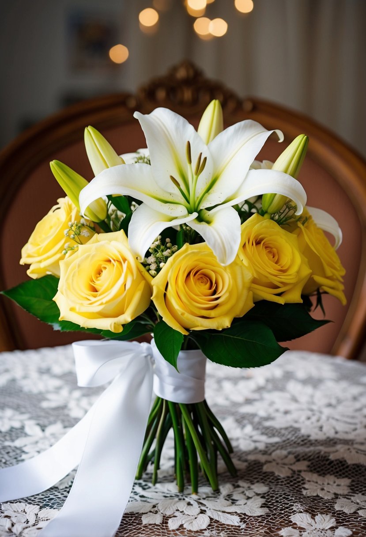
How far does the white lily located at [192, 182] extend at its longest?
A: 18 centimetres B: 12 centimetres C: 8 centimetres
A
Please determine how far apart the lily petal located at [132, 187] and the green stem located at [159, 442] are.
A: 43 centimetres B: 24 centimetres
B
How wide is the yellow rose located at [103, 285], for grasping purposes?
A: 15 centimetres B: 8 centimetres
B
